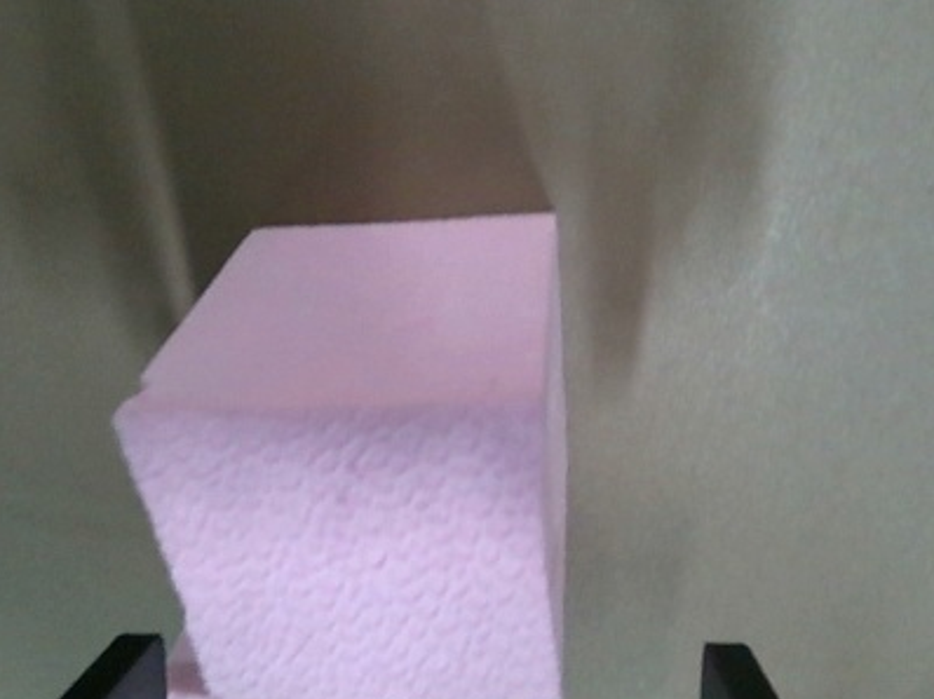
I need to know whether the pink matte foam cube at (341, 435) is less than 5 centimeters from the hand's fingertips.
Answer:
No.
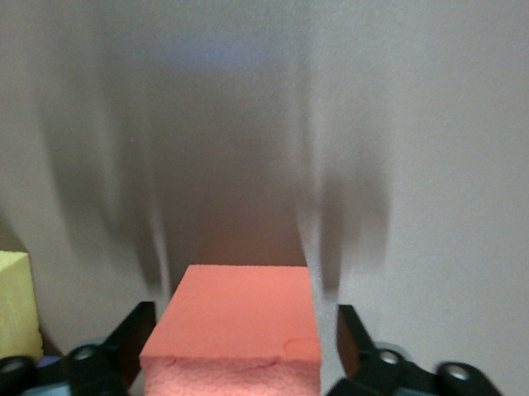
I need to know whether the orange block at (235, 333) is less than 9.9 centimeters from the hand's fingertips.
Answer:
Yes.
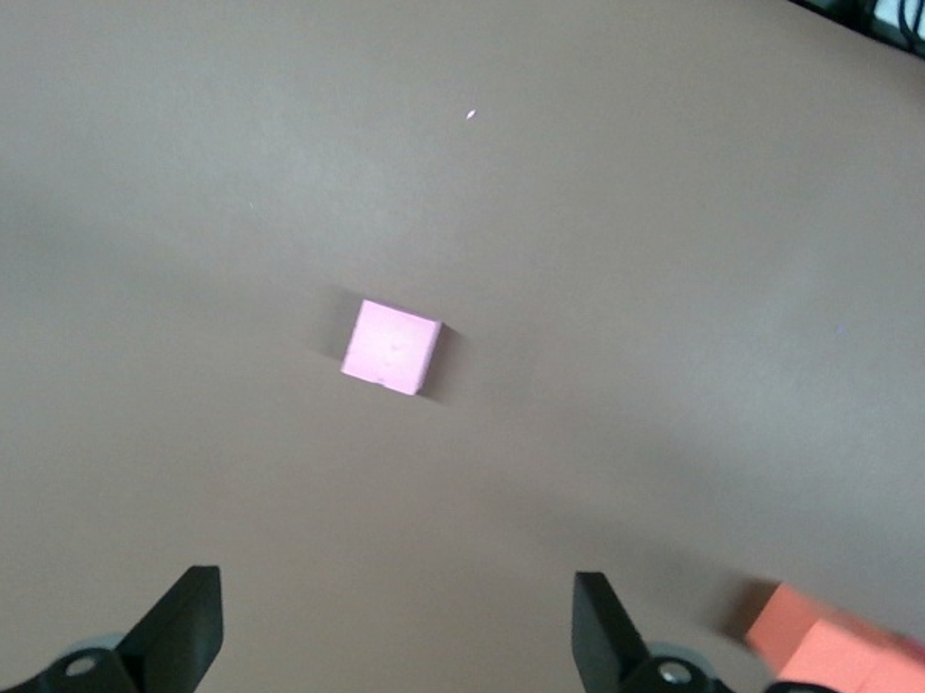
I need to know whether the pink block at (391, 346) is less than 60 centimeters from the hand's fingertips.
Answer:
Yes.
